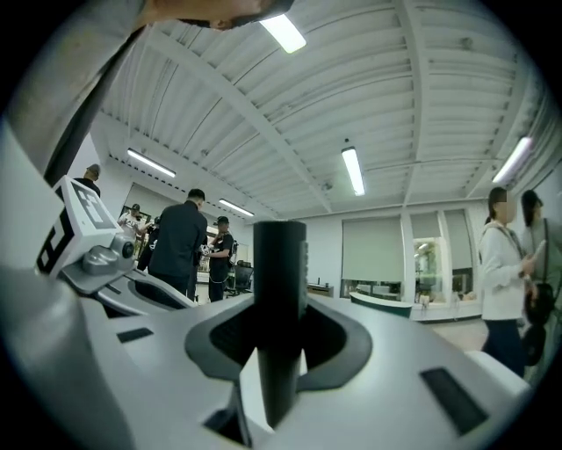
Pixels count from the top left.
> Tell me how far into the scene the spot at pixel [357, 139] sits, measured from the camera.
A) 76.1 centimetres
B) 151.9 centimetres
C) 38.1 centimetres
B)
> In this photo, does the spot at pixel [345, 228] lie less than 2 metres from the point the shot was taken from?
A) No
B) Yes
A)
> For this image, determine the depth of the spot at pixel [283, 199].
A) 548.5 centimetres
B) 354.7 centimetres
B)
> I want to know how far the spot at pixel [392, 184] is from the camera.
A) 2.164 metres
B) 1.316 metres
A)
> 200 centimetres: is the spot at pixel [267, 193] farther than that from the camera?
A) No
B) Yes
B)
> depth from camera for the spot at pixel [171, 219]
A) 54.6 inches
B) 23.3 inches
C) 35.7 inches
C)
